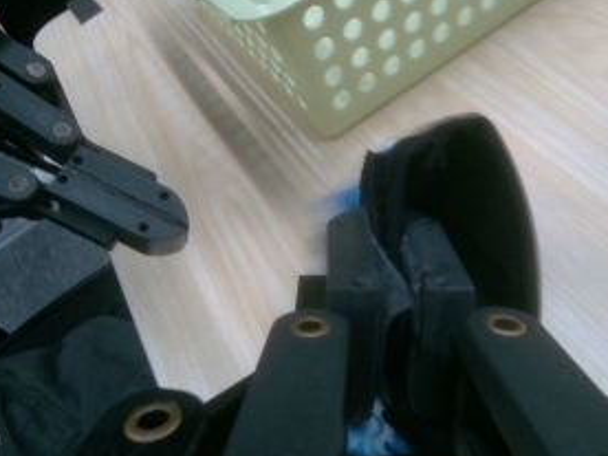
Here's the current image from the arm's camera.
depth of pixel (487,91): 227 millimeters
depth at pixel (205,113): 287 millimeters
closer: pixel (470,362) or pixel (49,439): Pixel (470,362)
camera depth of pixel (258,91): 282 millimeters
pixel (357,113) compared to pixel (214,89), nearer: Pixel (357,113)
